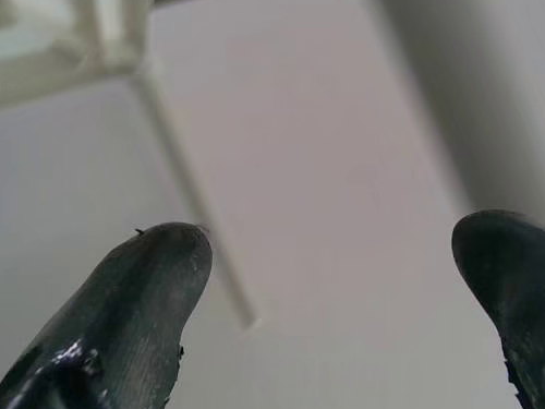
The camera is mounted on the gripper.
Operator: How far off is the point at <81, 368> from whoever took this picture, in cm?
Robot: ~6.0 cm
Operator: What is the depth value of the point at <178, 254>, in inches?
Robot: ~3.4 in
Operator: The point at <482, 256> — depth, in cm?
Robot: ~8.8 cm
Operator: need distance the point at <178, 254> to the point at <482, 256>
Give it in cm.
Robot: ~6.1 cm
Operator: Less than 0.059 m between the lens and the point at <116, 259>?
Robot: no
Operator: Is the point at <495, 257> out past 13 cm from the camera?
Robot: no
